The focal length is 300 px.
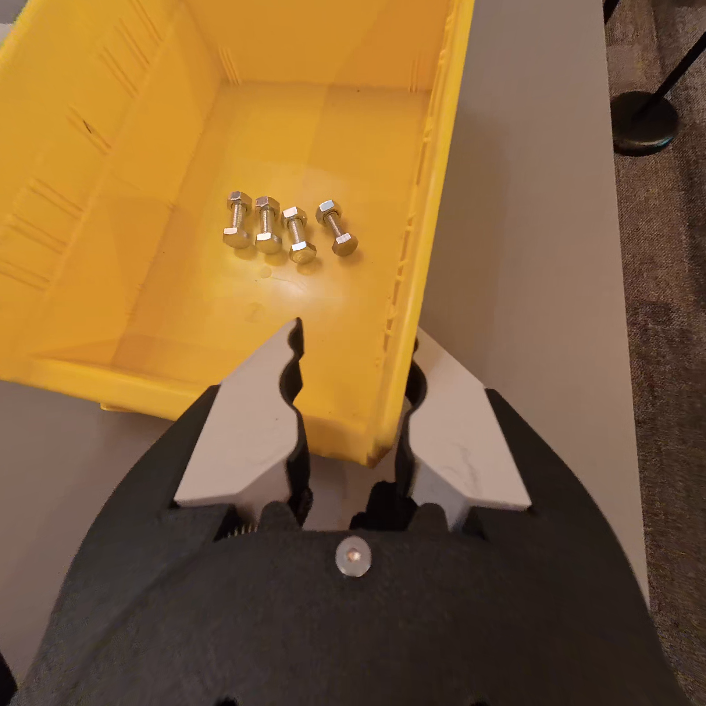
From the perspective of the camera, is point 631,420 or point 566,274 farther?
point 566,274

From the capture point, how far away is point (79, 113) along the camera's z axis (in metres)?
0.169

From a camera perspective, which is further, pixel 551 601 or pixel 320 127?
pixel 320 127

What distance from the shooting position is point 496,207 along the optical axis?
20.7 cm

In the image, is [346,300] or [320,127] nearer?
[346,300]

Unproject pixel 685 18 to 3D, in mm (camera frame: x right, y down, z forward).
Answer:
(1200, -1207, 1069)

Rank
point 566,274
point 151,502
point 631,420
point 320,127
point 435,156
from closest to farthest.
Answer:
point 151,502, point 435,156, point 631,420, point 566,274, point 320,127

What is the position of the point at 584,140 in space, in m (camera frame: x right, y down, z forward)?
(0.165, -0.152, 0.212)

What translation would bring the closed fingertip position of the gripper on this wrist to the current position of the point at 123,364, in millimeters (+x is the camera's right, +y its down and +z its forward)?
(-161, 23, 55)

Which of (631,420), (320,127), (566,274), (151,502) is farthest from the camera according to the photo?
(320,127)

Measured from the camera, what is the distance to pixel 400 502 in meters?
0.169

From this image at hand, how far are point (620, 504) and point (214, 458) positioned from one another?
202 mm

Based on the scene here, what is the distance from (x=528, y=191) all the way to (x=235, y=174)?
22.0 centimetres

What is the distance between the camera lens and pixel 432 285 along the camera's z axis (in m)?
0.198

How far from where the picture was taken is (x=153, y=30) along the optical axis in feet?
0.649

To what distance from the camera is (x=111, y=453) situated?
0.639 ft

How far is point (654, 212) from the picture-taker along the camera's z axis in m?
0.916

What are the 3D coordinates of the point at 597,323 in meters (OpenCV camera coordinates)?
(0.149, -0.018, 0.181)

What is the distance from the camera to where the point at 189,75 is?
0.228m

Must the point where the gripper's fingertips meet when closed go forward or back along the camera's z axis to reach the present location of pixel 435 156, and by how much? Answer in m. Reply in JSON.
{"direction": "back", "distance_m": 0.051}

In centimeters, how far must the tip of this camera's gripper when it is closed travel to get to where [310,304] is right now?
6.1

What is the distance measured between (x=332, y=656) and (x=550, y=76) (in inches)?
13.84

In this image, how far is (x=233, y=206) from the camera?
0.213m

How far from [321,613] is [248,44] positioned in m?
0.344

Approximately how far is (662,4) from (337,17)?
1801 mm

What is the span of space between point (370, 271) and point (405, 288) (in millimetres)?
107

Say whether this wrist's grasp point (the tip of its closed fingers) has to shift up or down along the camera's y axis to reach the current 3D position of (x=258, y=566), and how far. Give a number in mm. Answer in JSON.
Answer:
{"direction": "down", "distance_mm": 49}
